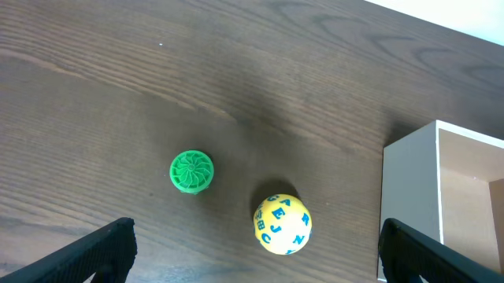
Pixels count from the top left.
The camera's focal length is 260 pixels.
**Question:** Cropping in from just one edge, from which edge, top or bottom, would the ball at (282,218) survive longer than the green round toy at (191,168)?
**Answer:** Top

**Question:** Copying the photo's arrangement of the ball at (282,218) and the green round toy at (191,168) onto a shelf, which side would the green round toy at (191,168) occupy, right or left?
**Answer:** Left

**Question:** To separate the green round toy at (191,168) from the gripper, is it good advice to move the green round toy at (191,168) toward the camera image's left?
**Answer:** Yes

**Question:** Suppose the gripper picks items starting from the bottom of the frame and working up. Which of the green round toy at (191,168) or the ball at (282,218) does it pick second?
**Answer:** The green round toy

